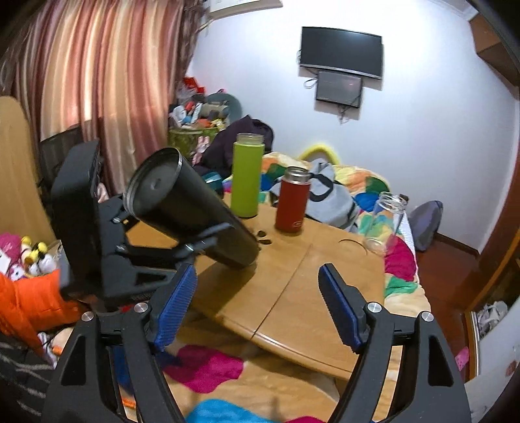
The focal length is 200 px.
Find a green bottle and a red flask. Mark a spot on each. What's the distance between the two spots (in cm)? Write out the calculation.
Green bottle: pixel (248, 149), depth ≈ 38.2 cm
Red flask: pixel (295, 188), depth ≈ 36.8 cm
Difference across the image ≈ 12.0 cm
Depth difference = 38.2 - 36.8 = 1.4 cm
Total distance = √(difference across the image² + depth difference²) = √(12.0² + 1.4²) = 12.1 cm
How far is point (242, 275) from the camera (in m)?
0.292
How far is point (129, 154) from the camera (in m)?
1.510
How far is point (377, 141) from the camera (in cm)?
144.0
